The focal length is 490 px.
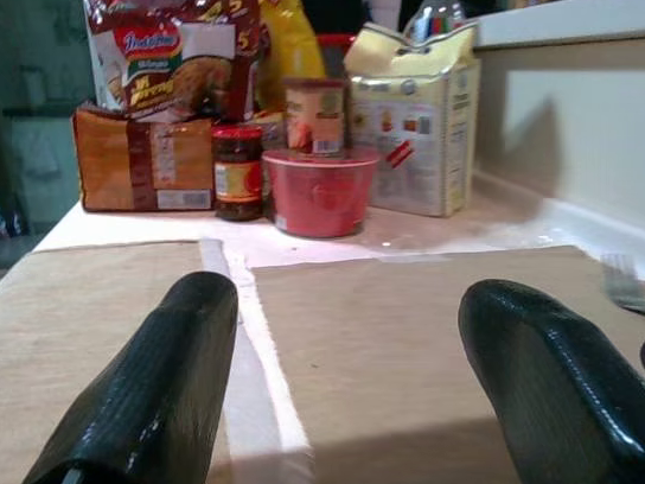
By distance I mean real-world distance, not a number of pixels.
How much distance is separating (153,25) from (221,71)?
0.296 ft

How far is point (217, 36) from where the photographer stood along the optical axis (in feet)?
1.823

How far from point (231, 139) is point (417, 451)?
1.364ft

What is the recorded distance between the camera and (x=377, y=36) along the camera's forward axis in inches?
24.53

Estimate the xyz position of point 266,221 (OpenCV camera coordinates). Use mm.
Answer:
(-70, -26, 593)

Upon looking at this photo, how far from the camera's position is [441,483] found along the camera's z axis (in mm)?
264

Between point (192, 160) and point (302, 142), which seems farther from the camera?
point (192, 160)

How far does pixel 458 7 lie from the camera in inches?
25.02

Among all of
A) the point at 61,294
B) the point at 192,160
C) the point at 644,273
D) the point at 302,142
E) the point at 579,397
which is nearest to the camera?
the point at 579,397

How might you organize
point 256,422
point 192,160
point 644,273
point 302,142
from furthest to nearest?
1. point 192,160
2. point 302,142
3. point 644,273
4. point 256,422

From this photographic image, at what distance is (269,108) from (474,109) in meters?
0.265

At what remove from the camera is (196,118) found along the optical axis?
1.958ft

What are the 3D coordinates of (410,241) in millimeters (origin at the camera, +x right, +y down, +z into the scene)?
(98, -1, 528)

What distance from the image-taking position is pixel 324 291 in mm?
398

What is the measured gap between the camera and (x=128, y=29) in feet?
1.806

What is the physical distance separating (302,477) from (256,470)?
0.025 meters

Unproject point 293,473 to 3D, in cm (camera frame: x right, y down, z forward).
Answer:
(-1.5, 11.6, 23.5)

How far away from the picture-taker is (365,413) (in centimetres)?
25.7

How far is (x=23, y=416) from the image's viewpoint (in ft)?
0.791

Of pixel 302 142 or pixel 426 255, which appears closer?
pixel 426 255

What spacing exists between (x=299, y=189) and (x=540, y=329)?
0.444m

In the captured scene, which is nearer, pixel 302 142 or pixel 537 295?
pixel 537 295

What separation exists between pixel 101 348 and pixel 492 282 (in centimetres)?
28.3
